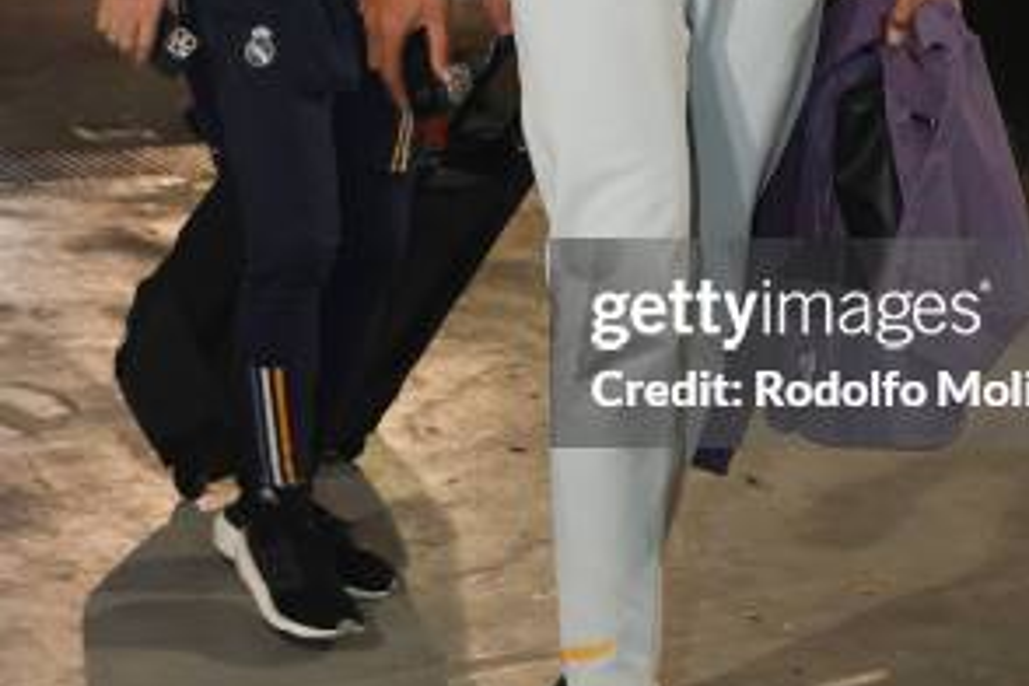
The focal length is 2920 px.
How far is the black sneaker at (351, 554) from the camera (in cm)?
460.5
